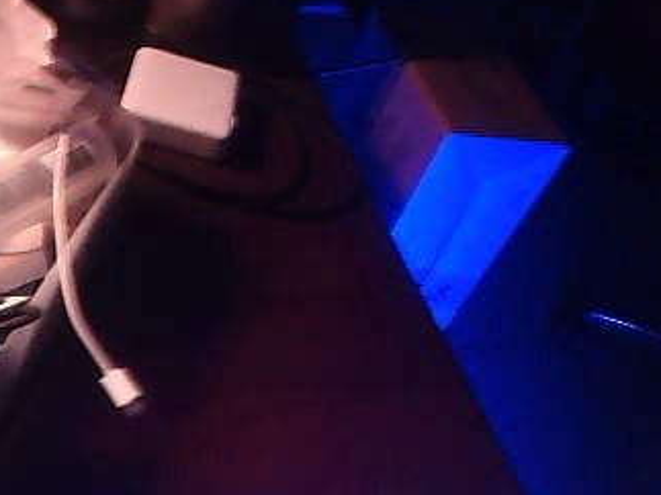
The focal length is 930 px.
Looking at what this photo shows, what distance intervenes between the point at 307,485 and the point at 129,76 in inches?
12.06

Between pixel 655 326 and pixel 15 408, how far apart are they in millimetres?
1603

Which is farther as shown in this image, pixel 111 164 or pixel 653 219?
pixel 653 219

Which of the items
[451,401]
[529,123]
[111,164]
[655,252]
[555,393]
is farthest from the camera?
[655,252]

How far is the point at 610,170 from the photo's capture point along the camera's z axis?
7.266ft

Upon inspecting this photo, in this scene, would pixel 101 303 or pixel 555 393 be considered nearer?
pixel 101 303

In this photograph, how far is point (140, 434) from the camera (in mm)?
487

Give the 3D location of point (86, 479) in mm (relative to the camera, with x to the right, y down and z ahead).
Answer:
(-120, 114, 459)

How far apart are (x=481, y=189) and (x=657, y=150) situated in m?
1.47

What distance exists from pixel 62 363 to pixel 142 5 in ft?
1.05

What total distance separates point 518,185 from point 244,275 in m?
0.30

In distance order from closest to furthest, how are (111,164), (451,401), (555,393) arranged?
(111,164) → (451,401) → (555,393)

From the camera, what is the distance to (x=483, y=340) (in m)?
1.71

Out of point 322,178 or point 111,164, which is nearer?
point 111,164

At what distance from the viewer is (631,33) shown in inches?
77.30

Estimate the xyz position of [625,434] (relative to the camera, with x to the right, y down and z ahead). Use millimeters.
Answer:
(497, 315, 1676)

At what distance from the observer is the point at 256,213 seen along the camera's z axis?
2.059ft

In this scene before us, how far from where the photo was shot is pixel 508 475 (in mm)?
557

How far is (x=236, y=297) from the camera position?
572 mm

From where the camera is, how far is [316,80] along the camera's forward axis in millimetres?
758

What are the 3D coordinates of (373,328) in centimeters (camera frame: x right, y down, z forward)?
(2.7, 5.1, 59.6)

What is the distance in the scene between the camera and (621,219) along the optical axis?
2090mm

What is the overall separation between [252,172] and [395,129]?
0.594 ft
